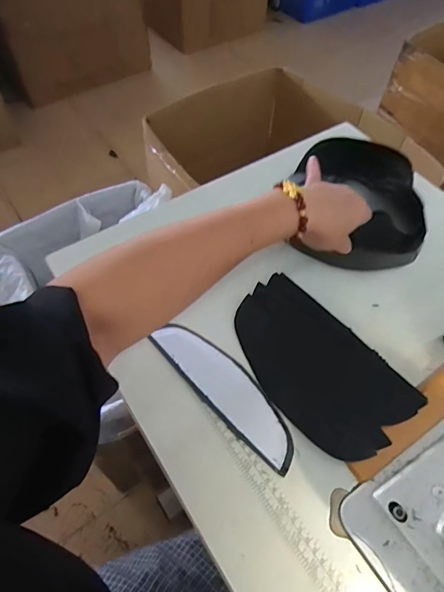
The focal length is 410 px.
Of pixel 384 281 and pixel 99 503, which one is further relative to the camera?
pixel 99 503

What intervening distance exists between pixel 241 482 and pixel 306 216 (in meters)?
0.262

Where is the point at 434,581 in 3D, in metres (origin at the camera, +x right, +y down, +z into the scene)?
(0.183, 0.246, 0.357)

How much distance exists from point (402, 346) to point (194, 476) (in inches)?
11.17

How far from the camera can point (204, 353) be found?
47.6cm

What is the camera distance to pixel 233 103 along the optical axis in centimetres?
119.8

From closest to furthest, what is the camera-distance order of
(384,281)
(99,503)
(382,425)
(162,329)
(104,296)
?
1. (104,296)
2. (382,425)
3. (162,329)
4. (384,281)
5. (99,503)

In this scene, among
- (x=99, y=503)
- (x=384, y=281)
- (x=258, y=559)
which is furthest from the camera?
(x=99, y=503)

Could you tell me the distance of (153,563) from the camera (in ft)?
1.686

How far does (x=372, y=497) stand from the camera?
15.47 inches

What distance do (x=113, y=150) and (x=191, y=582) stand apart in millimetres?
1764

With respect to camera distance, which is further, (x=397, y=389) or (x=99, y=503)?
(x=99, y=503)

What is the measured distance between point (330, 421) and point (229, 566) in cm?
16.4

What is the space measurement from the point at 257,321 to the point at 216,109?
886 millimetres

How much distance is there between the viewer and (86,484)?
1.090m

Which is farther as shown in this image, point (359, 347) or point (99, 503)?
point (99, 503)

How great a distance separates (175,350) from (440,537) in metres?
0.309

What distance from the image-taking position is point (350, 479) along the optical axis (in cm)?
40.4

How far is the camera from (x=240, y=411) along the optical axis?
442mm

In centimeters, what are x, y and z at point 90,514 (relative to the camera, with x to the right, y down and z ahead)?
(-34.7, 57.5, 109.1)

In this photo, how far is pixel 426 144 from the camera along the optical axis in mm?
1366

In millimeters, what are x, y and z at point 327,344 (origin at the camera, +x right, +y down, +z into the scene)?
(118, 55, 464)

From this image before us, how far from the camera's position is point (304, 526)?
38.5cm
